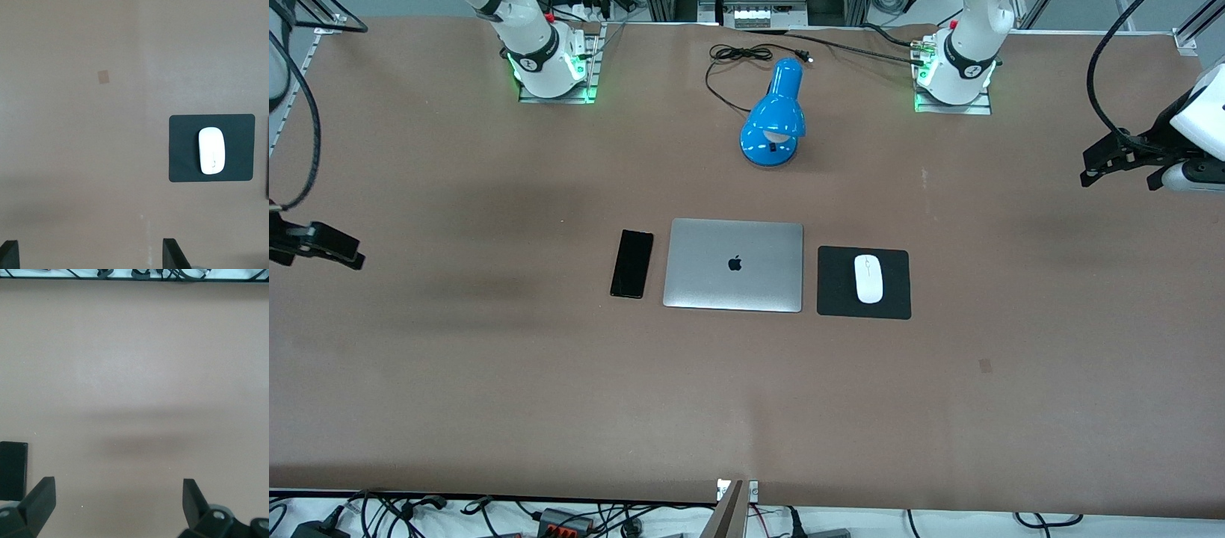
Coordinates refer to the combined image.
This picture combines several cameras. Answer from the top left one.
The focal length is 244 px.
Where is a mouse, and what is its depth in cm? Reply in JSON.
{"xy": [212, 150], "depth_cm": 56.0}
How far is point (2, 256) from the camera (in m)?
0.129
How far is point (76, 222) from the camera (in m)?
0.604
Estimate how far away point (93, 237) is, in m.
0.608
